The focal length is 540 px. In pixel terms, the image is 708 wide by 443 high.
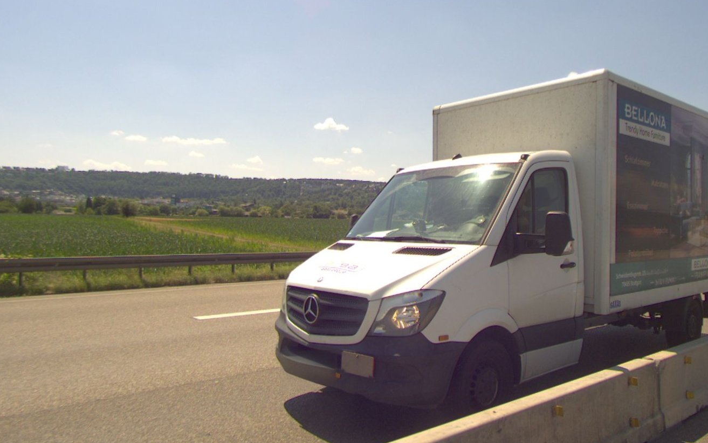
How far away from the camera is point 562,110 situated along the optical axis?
18.3 ft

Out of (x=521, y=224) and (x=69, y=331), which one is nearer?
(x=521, y=224)

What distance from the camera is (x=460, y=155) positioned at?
6741mm

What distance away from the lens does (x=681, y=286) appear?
603 centimetres

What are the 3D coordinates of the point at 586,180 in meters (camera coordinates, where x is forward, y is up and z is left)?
(5.08, 0.38, -2.24)

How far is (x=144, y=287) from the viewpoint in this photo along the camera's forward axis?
13.3 meters

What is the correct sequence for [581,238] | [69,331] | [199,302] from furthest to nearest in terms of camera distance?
[199,302], [69,331], [581,238]

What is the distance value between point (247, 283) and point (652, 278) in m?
10.9

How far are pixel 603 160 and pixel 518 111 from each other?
117cm

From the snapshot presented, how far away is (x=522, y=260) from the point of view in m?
4.35

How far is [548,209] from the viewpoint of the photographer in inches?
201

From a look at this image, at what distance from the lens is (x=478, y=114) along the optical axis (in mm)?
6494

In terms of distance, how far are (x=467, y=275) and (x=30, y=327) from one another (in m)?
7.20

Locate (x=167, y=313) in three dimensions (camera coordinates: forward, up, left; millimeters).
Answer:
(9565, -1565, 3284)

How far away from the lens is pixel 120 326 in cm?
824

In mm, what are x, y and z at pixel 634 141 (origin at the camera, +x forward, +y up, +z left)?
(5244, 768, -2787)

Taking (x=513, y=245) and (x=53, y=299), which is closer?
(x=513, y=245)

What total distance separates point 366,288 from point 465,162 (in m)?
1.84

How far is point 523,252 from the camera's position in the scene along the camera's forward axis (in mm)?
4303

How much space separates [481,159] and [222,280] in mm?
11071

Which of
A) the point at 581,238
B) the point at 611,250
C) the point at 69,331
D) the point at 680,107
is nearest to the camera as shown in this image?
the point at 581,238

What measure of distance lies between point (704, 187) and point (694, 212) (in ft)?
1.69
